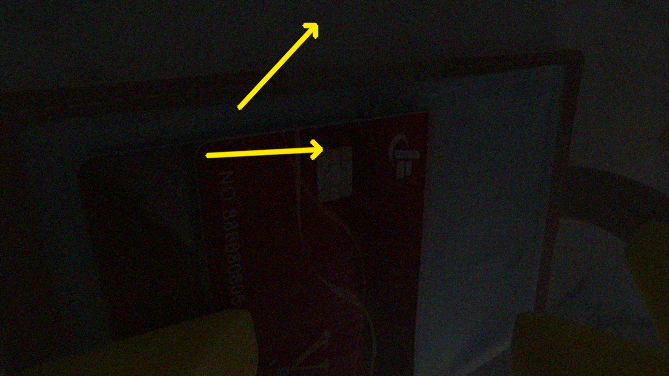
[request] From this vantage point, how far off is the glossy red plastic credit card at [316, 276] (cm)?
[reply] 9.9 centimetres
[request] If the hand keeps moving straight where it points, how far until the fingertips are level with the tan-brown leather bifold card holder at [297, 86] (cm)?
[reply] 2.9 centimetres
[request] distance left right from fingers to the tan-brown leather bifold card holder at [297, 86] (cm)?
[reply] left by 1.9 centimetres
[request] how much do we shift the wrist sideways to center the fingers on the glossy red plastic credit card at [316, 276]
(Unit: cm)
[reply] left by 1.5 centimetres
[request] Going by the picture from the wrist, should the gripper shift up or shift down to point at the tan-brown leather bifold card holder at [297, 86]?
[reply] up
